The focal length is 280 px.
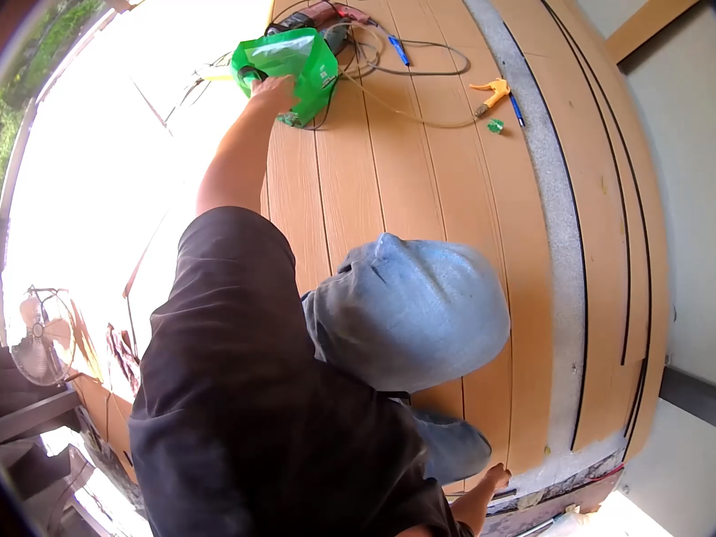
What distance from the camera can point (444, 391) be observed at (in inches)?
27.35

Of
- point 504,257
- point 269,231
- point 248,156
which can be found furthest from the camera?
point 504,257

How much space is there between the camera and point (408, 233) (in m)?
0.693

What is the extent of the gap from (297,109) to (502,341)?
0.692 metres

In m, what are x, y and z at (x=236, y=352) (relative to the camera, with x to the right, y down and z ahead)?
(-0.074, 0.050, 0.152)

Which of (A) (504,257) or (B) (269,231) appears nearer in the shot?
(B) (269,231)

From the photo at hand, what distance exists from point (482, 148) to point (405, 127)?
224 millimetres

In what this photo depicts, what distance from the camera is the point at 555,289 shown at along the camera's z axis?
665 millimetres

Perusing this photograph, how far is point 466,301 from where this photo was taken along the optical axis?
21.0 cm

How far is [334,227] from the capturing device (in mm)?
711

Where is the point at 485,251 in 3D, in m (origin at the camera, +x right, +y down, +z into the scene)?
(0.332, -0.044, 0.673)

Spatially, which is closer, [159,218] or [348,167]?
[348,167]

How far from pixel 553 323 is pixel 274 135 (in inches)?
39.60

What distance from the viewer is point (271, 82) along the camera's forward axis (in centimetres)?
43.2

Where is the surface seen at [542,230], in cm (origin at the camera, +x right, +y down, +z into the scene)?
(51.6, -11.0, 64.9)

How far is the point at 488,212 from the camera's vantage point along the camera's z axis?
2.193 ft

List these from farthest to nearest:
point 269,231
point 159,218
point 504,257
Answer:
point 159,218 > point 504,257 > point 269,231

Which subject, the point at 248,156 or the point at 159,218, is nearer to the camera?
the point at 248,156

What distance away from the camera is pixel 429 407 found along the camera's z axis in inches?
27.49

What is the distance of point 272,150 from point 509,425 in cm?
112.5

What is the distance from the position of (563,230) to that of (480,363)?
708 millimetres

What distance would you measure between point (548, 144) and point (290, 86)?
764 millimetres

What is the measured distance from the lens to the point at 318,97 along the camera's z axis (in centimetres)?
63.8
